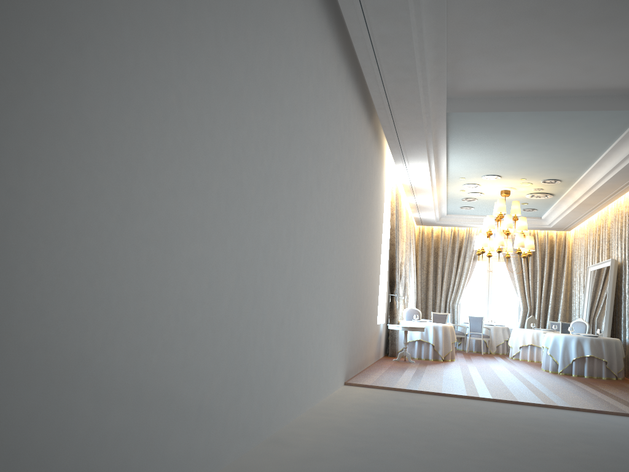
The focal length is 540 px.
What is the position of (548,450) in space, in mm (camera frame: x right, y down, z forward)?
(2054, 1886, 4786)

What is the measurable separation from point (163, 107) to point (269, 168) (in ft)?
5.34

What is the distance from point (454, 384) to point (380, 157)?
4473mm

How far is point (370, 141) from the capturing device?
30.5 ft

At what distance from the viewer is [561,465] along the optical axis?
4324 millimetres

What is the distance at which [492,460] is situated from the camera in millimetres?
4336

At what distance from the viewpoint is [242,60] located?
142 inches

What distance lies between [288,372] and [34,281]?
133 inches

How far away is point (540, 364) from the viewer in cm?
1367

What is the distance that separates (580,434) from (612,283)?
314 inches

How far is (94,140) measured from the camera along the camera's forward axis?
217 cm

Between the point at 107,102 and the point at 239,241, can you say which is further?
the point at 239,241

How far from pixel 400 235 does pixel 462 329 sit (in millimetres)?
4978

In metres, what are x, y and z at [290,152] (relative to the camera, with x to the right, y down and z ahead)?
(-0.21, -0.74, 4.78)

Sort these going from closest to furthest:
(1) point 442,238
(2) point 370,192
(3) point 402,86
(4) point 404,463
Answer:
(4) point 404,463 < (3) point 402,86 < (2) point 370,192 < (1) point 442,238

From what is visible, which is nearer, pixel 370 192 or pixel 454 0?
pixel 454 0

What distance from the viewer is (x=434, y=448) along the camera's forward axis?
4.57 metres

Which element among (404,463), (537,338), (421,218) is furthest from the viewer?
(421,218)

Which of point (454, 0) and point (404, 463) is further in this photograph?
point (454, 0)

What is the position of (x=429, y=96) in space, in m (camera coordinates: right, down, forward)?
(1.65, -2.01, 7.84)

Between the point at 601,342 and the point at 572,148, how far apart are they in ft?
13.8

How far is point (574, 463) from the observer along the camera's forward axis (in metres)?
4.41

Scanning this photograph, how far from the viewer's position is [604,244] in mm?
14071
